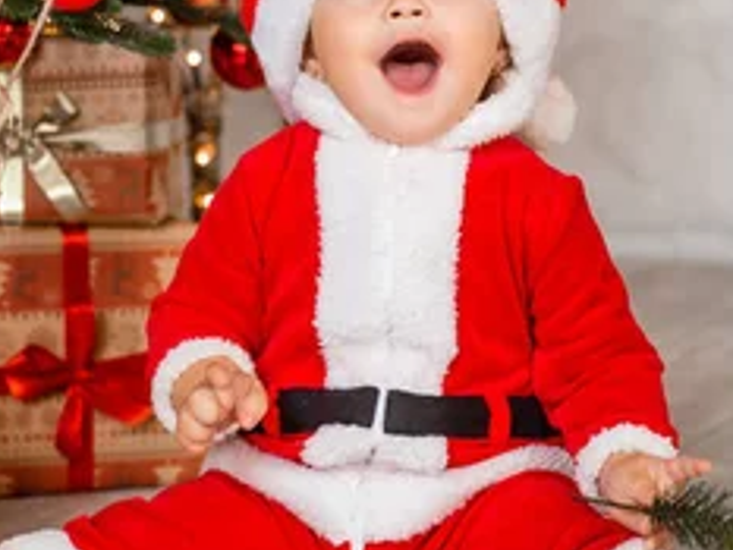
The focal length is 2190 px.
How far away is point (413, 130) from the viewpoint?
1690 millimetres

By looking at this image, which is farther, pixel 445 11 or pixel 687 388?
pixel 687 388

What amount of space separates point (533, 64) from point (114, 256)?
0.55 meters

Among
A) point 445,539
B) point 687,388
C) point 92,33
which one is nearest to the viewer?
point 445,539

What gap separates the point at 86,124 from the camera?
2.11 meters

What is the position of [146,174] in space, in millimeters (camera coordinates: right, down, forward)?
(-214, -98, 2125)

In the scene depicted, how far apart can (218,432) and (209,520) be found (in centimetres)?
7

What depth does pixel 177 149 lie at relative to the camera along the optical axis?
7.31 feet

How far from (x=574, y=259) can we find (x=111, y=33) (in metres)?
0.51

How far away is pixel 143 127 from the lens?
2121 millimetres

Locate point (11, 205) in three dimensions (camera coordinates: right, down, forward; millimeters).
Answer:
(-337, -66, 2078)

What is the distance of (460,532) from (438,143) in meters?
0.30

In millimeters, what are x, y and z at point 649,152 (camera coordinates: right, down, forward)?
(489, -212, 3761)

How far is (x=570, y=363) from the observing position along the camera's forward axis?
1.67 m

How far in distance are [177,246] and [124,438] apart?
0.63 ft

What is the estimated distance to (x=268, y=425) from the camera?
67.0 inches

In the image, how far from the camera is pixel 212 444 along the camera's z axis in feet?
5.75

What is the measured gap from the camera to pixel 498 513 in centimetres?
162

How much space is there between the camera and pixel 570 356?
167 cm

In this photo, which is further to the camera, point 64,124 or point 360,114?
point 64,124

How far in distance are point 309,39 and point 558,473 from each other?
40cm

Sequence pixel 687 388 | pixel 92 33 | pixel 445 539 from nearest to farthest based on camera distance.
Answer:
1. pixel 445 539
2. pixel 92 33
3. pixel 687 388

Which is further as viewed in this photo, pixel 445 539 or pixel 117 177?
pixel 117 177
